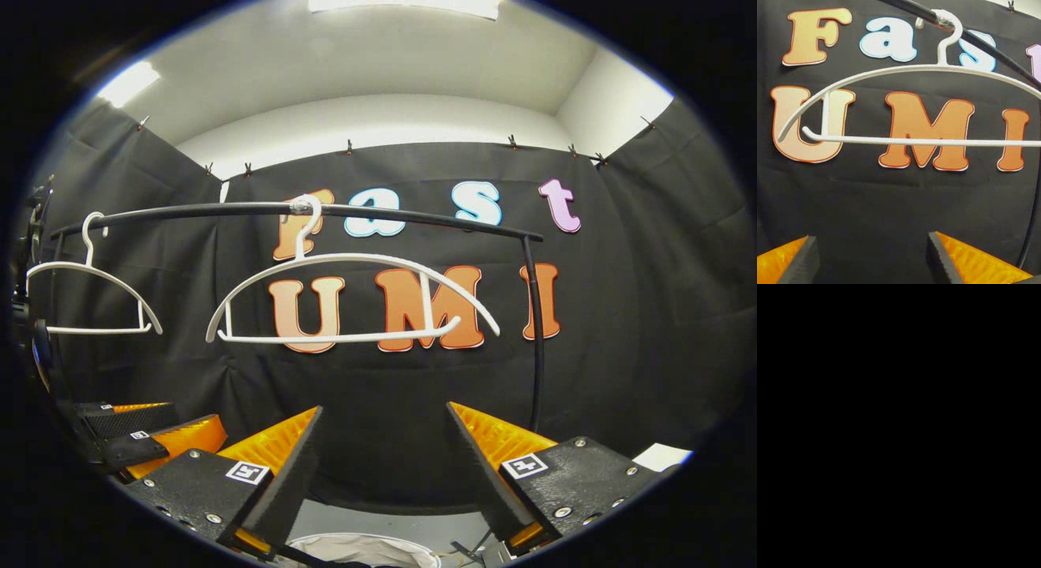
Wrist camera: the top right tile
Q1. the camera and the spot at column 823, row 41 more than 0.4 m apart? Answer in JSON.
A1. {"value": true}

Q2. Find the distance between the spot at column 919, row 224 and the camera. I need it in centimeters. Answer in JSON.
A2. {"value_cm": 82.3}

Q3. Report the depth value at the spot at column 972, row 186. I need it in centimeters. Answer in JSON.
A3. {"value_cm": 85.5}

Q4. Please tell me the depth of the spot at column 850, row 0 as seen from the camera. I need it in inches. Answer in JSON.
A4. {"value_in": 32.1}

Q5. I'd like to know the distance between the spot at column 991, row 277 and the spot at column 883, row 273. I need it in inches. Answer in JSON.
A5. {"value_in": 35.1}

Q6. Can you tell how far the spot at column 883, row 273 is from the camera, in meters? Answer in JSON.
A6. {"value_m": 0.798}

